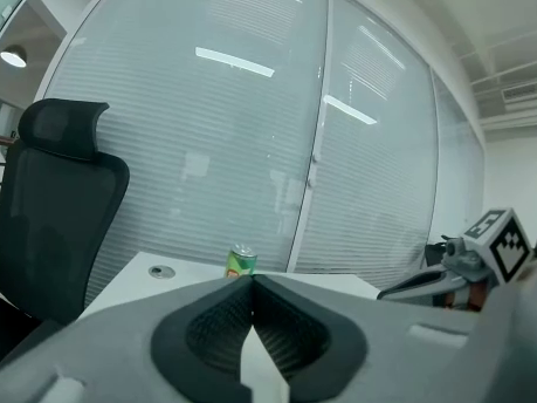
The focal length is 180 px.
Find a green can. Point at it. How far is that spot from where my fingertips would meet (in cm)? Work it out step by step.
Where the fingertips would meet: at (266, 273), depth ≈ 11.0 cm
Green can: at (242, 260), depth ≈ 36.6 cm
Ahead = object depth - fingertip depth = 36.6 - 11.0 = 25.6 cm
Right of the fingertips ≈ -3.2 cm
Down from the fingertips ≈ 9.4 cm
Distance = sqrt(ahead^2 + right^2 + down^2) = sqrt(25.6^2 + (-3.2)^2 + 9.4^2) = 27.5 cm
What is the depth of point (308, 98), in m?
0.632
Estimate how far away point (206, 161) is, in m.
0.554
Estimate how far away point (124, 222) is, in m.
0.493
